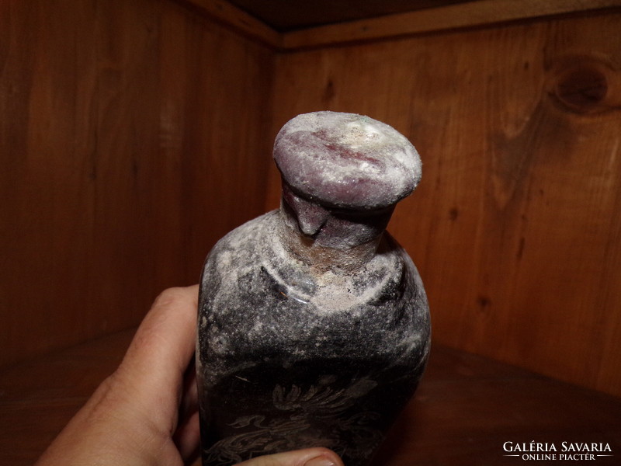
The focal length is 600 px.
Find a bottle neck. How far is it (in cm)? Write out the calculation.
Pixel: (330, 233)
Endpoints: (282, 224), (379, 242)
Size in pixels = sqrt((379 - 282)**2 + (242 - 224)**2) = 99 px
Physical size ~ 2.9 cm
Depth = focal length * physical size / size in pixels = 600 * 2.9 / 99 = 17.6 cm
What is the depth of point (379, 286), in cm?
18.6
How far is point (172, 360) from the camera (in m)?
0.221
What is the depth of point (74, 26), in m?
0.259
